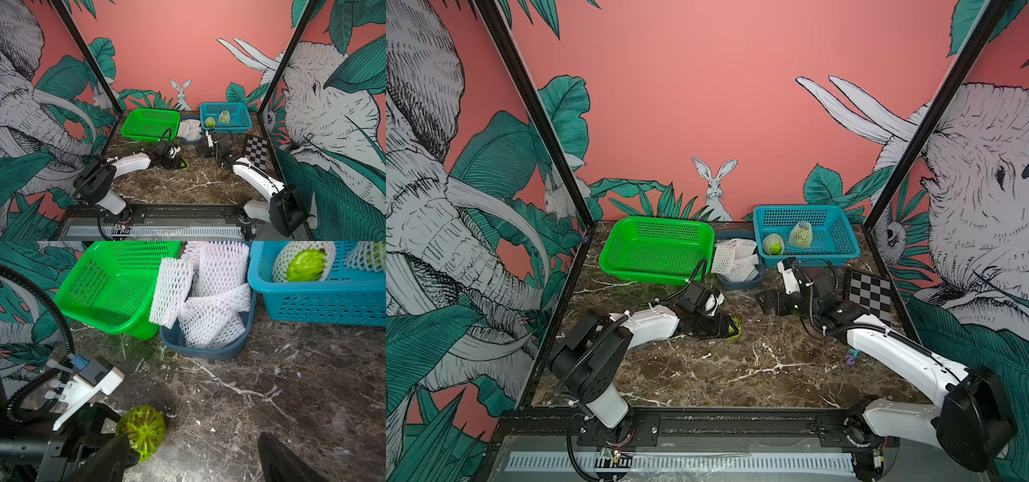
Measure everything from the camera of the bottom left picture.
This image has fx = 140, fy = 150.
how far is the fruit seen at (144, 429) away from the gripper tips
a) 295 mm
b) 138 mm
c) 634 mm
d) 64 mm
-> b
